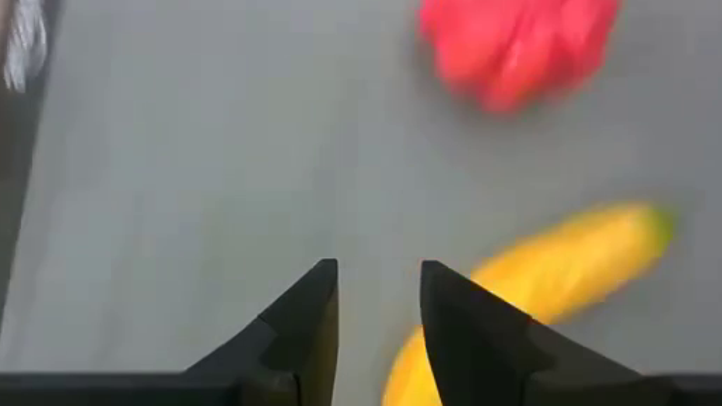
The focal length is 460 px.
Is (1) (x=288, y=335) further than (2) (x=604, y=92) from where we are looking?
No

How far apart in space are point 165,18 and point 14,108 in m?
0.08

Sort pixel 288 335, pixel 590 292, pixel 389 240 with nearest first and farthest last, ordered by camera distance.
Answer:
pixel 288 335, pixel 590 292, pixel 389 240

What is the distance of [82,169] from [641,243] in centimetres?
24.9

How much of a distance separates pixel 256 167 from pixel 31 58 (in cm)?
11.4

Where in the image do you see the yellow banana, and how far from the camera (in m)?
(547,280), 0.190 m

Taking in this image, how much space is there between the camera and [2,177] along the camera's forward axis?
7.75 inches

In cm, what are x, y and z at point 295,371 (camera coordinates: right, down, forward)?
(-0.8, 2.2, 5.8)

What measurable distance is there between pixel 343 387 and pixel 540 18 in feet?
0.58

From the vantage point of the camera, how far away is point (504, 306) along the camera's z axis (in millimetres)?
80

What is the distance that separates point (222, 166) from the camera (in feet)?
0.69

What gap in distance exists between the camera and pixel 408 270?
0.718 ft

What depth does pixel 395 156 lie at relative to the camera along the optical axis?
0.22 metres

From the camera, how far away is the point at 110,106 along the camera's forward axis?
0.667 feet

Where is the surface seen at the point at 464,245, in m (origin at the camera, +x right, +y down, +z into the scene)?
(0.050, 0.020, 0.222)

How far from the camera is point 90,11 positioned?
20.3 centimetres

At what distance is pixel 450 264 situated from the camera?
22.1cm

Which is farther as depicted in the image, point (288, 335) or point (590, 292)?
point (590, 292)
